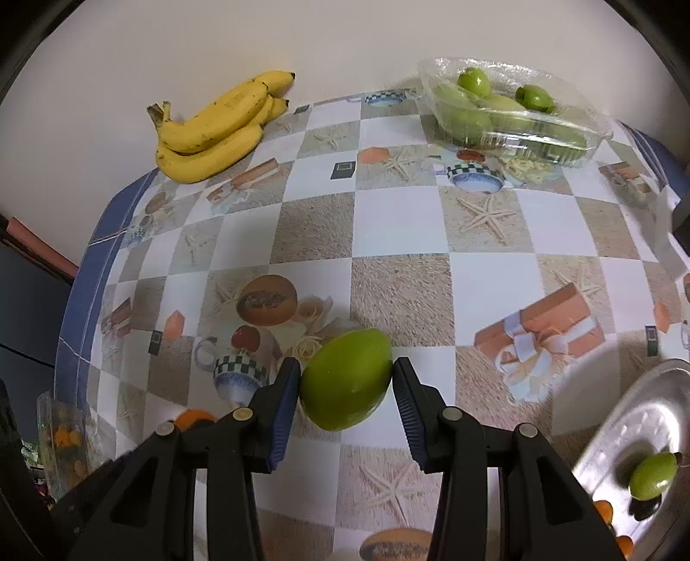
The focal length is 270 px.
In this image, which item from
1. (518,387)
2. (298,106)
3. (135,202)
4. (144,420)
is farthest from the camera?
(135,202)

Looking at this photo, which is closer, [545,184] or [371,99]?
[545,184]

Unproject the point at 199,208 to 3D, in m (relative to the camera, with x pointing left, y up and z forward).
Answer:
(0.168, 0.103, 0.263)

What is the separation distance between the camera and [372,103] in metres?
0.260

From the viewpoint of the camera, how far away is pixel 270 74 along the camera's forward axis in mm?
236

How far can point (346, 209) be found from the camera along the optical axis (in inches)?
7.89

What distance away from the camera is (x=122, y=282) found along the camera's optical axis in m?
0.268

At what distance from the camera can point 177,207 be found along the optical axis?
0.924ft

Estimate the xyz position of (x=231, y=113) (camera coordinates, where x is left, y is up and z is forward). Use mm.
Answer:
(129, 211, 232)

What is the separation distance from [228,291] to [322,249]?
3.39 inches

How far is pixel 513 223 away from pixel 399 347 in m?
0.124

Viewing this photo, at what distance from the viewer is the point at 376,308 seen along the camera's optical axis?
0.167 metres

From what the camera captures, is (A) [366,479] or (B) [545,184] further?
(B) [545,184]

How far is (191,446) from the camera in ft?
0.208

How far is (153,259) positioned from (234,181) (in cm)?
13.5

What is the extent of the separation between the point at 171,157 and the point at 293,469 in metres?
0.383

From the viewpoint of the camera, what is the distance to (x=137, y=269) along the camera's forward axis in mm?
263

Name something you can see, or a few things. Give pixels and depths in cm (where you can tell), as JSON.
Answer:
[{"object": "metal dish", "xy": [647, 431]}, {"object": "green mango", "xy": [345, 380], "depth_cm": 10.8}, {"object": "orange", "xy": [194, 418]}, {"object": "small green fruit", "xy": [653, 474]}]
